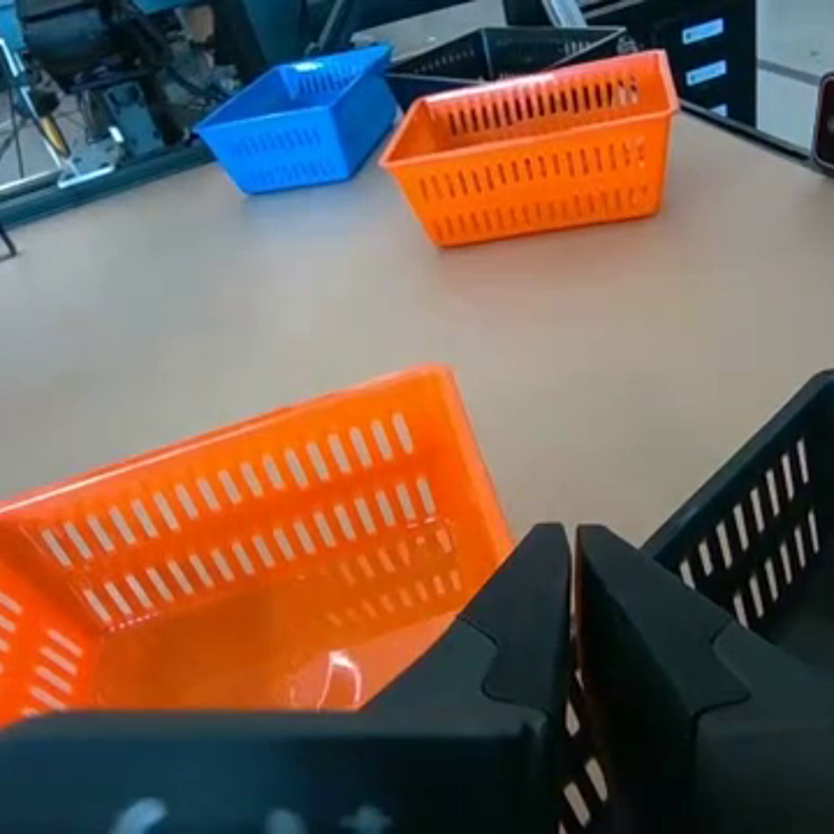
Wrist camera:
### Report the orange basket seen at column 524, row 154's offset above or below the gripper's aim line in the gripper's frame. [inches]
You'd move 2.2 in up.

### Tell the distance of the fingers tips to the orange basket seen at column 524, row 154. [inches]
I estimate 11.6 in.

